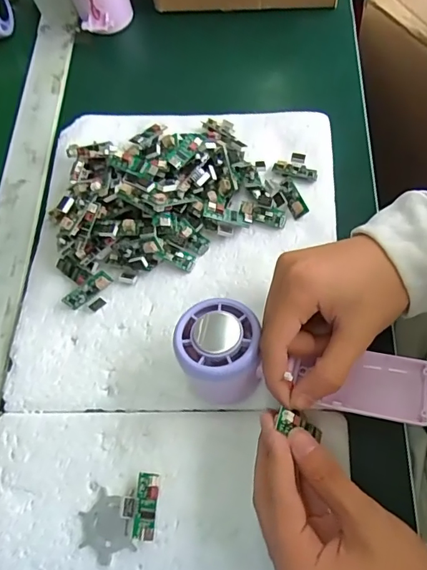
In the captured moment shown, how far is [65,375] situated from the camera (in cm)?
36.6

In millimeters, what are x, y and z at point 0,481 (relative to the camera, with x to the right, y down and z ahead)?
(-141, 132, 341)

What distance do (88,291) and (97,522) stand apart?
0.162 m

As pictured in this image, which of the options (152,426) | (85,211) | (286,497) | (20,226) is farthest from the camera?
(20,226)

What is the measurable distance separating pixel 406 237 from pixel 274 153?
0.578 feet

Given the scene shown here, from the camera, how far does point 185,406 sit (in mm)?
346

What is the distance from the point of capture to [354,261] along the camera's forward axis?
0.278 meters

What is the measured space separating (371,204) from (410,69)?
216 millimetres

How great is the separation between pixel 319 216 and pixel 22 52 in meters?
0.398

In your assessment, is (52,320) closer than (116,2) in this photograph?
Yes

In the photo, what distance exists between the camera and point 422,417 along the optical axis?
273mm

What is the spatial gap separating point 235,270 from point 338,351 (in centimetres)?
12.9

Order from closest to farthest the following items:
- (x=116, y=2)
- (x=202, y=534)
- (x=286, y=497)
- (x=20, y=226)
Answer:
(x=286, y=497), (x=202, y=534), (x=20, y=226), (x=116, y=2)

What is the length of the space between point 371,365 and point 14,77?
51.6 cm

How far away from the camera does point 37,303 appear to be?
394mm

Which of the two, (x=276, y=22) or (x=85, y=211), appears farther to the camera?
(x=276, y=22)

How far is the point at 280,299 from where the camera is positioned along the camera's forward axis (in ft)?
0.920

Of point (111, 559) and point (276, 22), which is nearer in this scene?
point (111, 559)

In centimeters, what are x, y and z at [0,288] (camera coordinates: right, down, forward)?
(-17.2, 0.3, 41.7)

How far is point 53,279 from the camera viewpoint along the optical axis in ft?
1.307

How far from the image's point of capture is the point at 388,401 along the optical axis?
0.934 feet

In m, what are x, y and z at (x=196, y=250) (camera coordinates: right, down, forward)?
(-0.011, -0.029, 0.387)

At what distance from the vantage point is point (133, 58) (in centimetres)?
52.5
